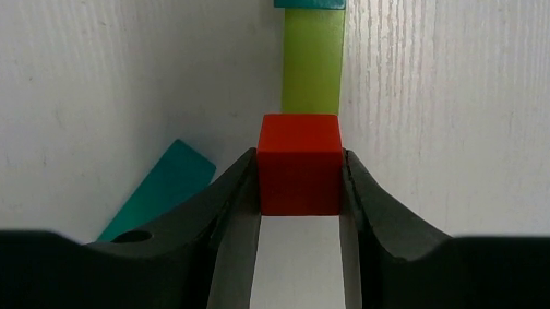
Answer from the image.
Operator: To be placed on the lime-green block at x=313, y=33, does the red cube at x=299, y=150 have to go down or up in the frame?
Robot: Up
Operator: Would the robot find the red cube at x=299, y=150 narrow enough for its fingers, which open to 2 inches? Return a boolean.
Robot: True
